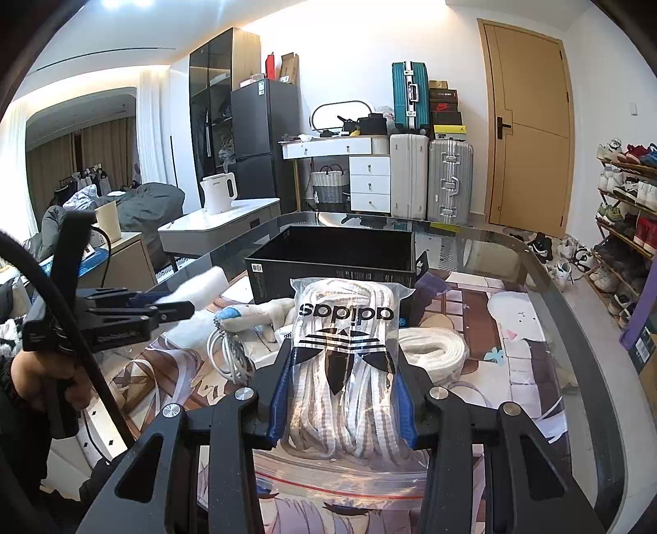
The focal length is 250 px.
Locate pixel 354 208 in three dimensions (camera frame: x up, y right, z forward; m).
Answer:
(0.659, 0.115, 2.110)

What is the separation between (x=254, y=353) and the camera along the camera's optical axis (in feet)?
0.65

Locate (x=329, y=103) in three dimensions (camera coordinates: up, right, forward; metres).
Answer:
(1.769, -0.106, 1.993)

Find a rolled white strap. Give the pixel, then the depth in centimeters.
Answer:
(435, 348), 20.2 centimeters

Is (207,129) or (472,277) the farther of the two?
(207,129)

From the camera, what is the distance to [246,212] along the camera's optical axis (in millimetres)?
1212

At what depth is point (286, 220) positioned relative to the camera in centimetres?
72.5

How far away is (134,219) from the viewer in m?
1.25

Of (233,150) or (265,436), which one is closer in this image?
(265,436)

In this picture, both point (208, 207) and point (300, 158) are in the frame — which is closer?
point (208, 207)

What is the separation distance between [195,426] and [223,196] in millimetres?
1446

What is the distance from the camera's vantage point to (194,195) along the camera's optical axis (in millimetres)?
2703

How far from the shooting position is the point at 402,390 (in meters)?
0.08

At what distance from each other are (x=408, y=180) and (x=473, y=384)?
187.3 centimetres

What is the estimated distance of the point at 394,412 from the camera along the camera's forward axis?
8.3 centimetres

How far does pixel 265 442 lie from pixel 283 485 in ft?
0.33

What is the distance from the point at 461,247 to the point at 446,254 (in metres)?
0.07

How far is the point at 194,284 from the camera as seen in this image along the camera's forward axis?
9.32 inches
